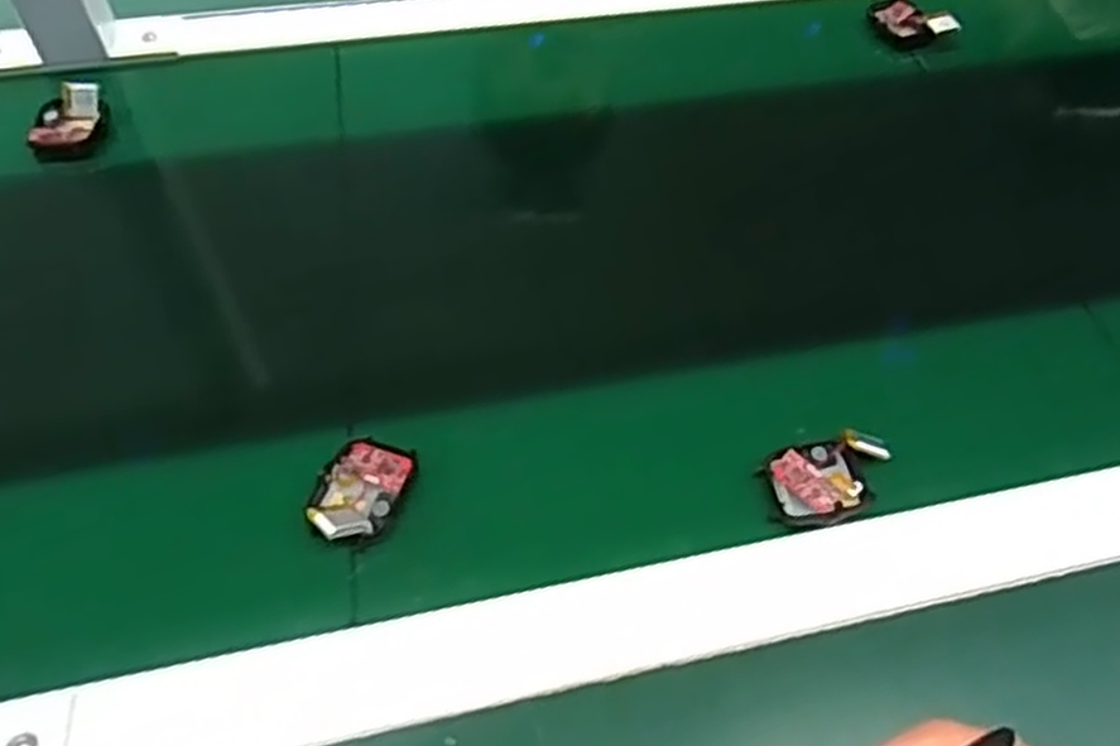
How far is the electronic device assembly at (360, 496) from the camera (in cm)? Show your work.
Endpoints: (385, 444), (330, 542)
Physical size ≈ 4.9 cm
Size in pixels = sqrt((385 - 330)^2 + (542 - 444)^2) = 112 px
Focal length ≈ 970 px
Depth = focal length * physical size / size in pixels = 970 * 4.9 / 112 = 42.4 cm
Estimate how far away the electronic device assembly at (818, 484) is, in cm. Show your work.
Endpoints: (768, 487), (891, 454)
Physical size ≈ 5.7 cm
Size in pixels = sqrt((891 - 768)^2 + (487 - 454)^2) = 127 px
Depth = focal length * physical size / size in pixels = 970 * 5.7 / 127 = 43.5 cm
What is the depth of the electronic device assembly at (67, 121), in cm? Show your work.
Endpoints: (27, 131), (108, 131)
Physical size ≈ 4.7 cm
Size in pixels = 108 - 27 = 81 px
Depth = focal length * physical size / size in pixels = 970 * 4.7 / 81 = 56.3 cm
